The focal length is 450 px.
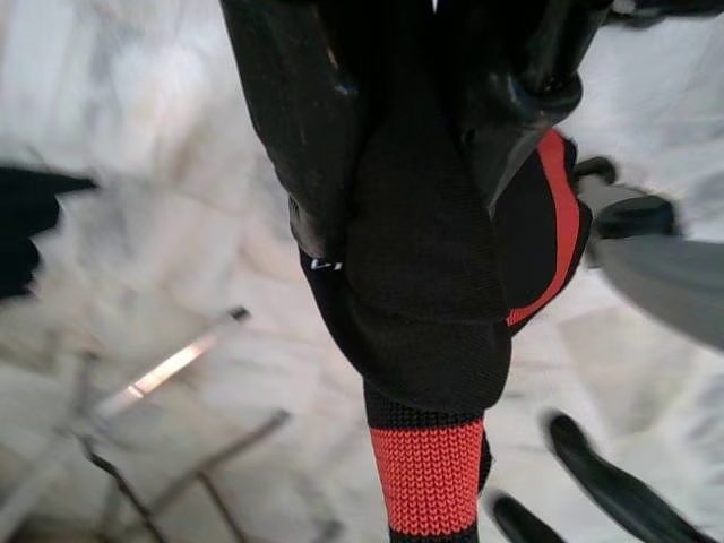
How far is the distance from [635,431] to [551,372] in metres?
0.243

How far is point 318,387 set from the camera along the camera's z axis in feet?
3.468

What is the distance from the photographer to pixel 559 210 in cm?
16.1

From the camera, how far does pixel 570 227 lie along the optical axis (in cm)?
16.3

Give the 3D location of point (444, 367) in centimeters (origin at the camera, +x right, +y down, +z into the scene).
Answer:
(1.2, 1.3, 6.7)

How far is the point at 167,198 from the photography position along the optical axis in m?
0.925

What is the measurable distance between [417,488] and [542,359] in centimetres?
94.9

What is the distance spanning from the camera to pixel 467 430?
7.5 cm

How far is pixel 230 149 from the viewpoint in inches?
34.64

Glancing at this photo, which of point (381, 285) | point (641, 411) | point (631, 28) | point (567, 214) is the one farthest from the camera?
point (641, 411)

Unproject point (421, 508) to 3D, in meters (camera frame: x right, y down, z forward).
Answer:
(0.011, 0.040, 0.079)

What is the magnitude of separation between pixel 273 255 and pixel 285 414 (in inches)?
16.15

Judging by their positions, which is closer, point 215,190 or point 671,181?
point 671,181

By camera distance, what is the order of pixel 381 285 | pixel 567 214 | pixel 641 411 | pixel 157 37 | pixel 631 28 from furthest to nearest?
pixel 641 411 → pixel 157 37 → pixel 631 28 → pixel 567 214 → pixel 381 285

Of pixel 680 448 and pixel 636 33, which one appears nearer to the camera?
pixel 636 33

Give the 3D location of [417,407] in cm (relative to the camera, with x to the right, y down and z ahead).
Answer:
(0.9, 2.0, 7.1)

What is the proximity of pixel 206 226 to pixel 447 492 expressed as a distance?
933 mm

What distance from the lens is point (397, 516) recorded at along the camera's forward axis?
82mm

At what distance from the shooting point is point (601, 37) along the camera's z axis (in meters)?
0.706

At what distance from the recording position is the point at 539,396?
38.89 inches

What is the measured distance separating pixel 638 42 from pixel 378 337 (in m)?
0.854

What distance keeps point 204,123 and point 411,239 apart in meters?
0.912

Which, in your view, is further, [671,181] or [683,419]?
[683,419]
